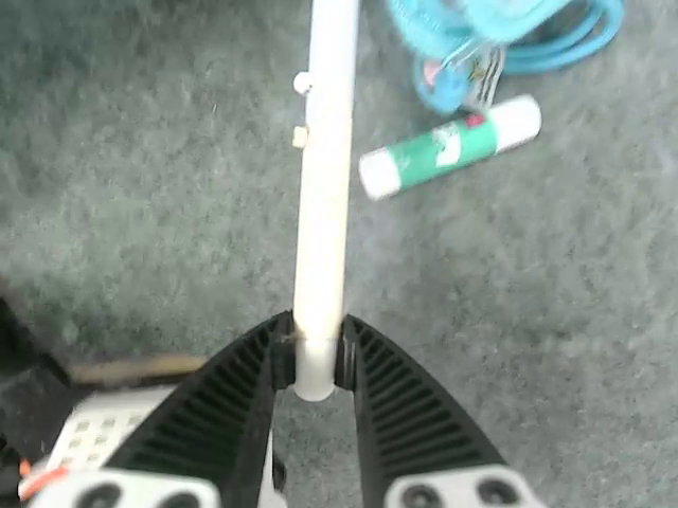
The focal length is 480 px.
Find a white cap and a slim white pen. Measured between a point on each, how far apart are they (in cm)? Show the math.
White cap: pixel (518, 122), depth: about 23.3 cm
Slim white pen: pixel (323, 180), depth: about 12.5 cm
Gap in the image plane: about 10.0 cm
Depth gap = 23.3 - 12.5 = 10.8 cm
Total distance = sqrt(gap in the image plane^2 + depth gap^2) = sqrt(10.0^2 + 10.8^2) = 14.7 cm
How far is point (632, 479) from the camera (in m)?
0.279
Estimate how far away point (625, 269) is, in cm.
25.7
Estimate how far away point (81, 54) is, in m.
0.205
